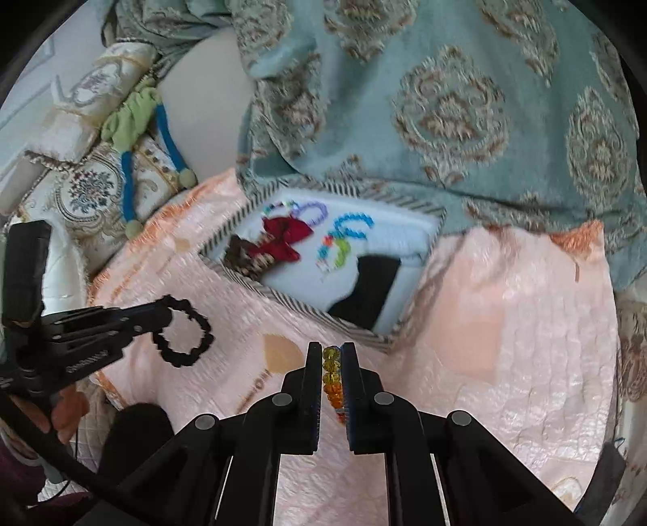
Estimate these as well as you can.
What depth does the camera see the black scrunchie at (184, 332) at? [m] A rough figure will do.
~0.31 meters
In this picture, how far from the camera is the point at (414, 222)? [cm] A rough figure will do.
~36 centimeters
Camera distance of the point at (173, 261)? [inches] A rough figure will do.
~17 inches
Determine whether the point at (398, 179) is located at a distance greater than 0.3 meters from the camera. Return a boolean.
True
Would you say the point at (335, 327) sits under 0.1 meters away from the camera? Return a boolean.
False
